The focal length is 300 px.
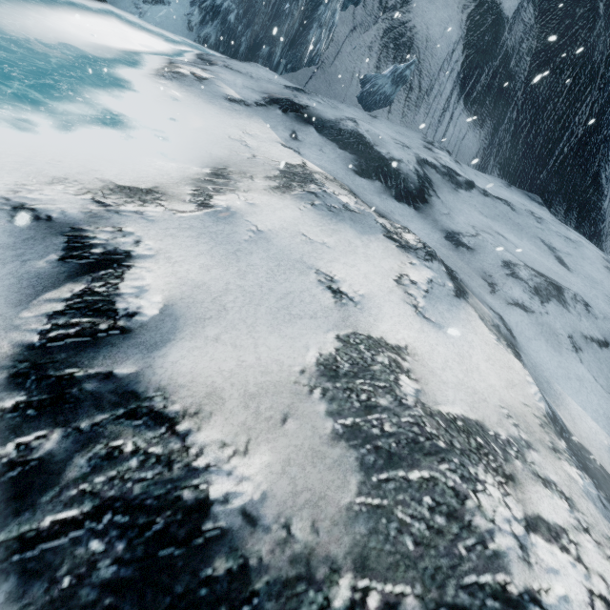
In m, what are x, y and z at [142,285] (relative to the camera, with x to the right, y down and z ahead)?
(-1.23, -0.15, 2.30)

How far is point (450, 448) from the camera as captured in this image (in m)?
1.82

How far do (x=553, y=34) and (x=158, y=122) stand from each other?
1782 centimetres

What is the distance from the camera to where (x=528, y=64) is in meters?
13.3

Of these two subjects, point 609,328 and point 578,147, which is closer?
point 609,328

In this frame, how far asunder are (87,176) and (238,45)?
34.6ft

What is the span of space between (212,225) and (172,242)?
490mm

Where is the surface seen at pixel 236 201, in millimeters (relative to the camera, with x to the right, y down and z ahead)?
(-796, -1208, 3562)

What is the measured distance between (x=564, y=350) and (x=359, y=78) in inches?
495

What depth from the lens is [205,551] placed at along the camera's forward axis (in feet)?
4.30

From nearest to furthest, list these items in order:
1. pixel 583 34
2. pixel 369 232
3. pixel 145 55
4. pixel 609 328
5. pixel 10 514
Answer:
pixel 10 514 → pixel 369 232 → pixel 609 328 → pixel 145 55 → pixel 583 34

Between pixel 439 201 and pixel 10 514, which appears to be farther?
pixel 439 201

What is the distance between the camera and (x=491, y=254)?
20.1 ft

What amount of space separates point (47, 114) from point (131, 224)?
2983 mm

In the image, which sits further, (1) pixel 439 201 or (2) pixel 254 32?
(2) pixel 254 32

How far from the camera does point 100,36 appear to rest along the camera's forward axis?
7.47 m

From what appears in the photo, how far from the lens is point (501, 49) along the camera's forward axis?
1317 centimetres

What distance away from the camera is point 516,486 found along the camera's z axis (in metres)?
1.77

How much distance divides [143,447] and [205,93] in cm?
732

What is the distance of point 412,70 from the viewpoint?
486 inches

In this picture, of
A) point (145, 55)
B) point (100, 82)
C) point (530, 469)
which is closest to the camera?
point (530, 469)

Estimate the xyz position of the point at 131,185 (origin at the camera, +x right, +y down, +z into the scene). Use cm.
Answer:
(-189, -130, 332)

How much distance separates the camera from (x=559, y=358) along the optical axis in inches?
173
